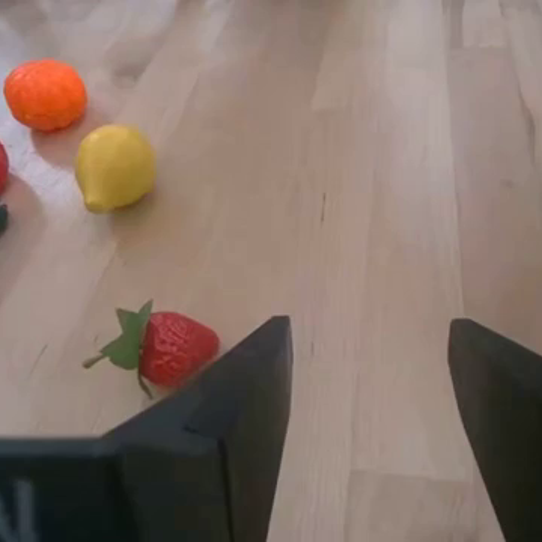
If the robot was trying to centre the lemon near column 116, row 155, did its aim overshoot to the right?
Yes.

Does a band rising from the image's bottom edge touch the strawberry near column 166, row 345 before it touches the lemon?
Yes.

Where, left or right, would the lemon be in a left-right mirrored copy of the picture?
Right.

